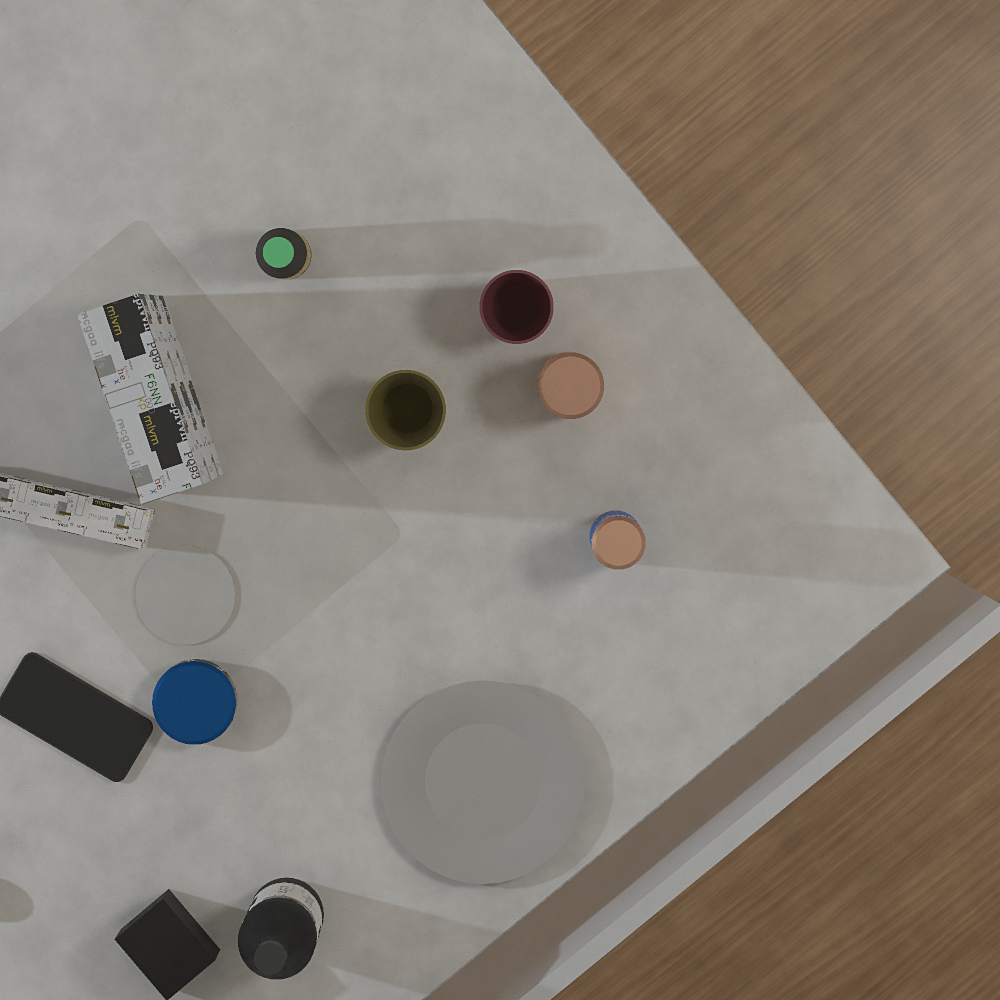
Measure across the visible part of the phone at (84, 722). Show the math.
True size ≈ 15.2 cm
Edges: (10, 679), (138, 754)
Size in pixels = sqrt((138 - 10)^2 + (754 - 679)^2) = 148 px
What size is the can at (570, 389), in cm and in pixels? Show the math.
True size ≈ 6.5 cm
Edges: (570, 352), (570, 418)
Size in pixels = 418 - 352 = 66 px
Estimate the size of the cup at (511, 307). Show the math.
True size ≈ 7.4 cm
Edges: (479, 307), (553, 307)
Size in pixels = 553 - 479 = 74 px
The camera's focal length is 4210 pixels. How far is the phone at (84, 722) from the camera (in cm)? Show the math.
Distance from the camera = focal length * true size / size in pixels = 4210 * 15.2 / 148 = 432.4 cm
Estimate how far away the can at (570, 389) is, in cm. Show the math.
Distance from the camera = focal length * true size / size in pixels = 4210 * 6.5 / 66 = 414.6 cm
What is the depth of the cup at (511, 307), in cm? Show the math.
Distance from the camera = focal length * true size / size in pixels = 4210 * 7.4 / 74 = 421.0 cm
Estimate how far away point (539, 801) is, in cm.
429.0
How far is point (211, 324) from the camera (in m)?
4.275
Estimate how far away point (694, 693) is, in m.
4.289
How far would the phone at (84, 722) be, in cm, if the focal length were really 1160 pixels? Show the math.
Distance from the camera = focal length * true size / size in pixels = 1160 * 15.2 / 148 = 119.1 cm
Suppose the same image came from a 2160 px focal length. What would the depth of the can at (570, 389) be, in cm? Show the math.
Distance from the camera = focal length * true size / size in pixels = 2160 * 6.5 / 66 = 212.7 cm
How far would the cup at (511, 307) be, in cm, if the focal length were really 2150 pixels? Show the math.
Distance from the camera = focal length * true size / size in pixels = 2150 * 7.4 / 74 = 215.0 cm
